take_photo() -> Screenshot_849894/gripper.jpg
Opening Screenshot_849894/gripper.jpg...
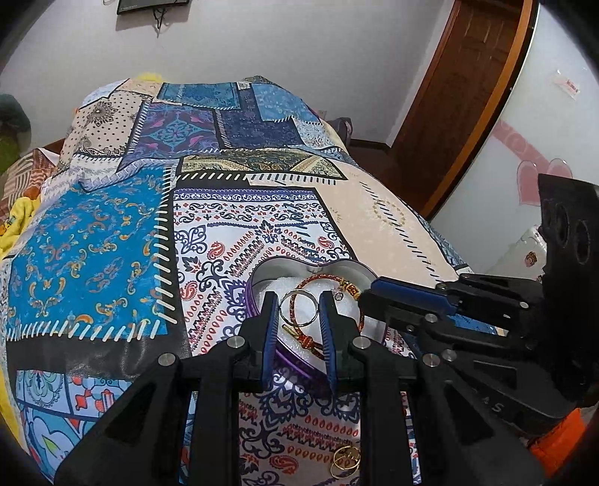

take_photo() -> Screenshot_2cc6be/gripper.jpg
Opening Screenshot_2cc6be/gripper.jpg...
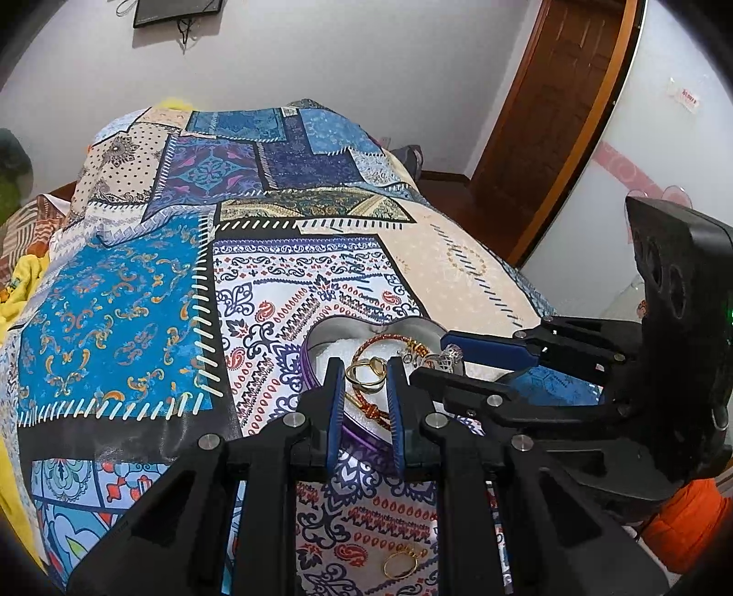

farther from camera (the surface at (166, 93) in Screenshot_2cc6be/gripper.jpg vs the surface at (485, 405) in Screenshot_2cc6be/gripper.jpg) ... The surface at (166, 93) in Screenshot_2cc6be/gripper.jpg.
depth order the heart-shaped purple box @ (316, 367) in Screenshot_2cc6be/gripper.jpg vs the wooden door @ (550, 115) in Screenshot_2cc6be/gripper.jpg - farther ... The wooden door.
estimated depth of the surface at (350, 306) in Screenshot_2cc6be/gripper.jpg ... 22.5 centimeters.
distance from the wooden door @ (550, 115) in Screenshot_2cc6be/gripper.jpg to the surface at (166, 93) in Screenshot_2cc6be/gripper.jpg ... 209.8 centimeters.
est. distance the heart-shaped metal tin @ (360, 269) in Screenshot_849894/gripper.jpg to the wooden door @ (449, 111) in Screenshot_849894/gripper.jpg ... 186.9 centimeters.
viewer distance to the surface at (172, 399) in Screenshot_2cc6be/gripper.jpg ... 13.2 centimeters.
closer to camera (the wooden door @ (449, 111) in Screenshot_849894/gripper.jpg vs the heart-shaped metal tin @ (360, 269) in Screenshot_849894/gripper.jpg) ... The heart-shaped metal tin.
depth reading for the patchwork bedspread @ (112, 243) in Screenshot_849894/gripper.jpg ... 15.9 centimeters.
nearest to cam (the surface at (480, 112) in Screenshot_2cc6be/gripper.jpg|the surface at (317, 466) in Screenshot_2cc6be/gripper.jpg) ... The surface at (317, 466) in Screenshot_2cc6be/gripper.jpg.
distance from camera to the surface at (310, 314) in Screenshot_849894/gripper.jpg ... 14.5 centimeters.
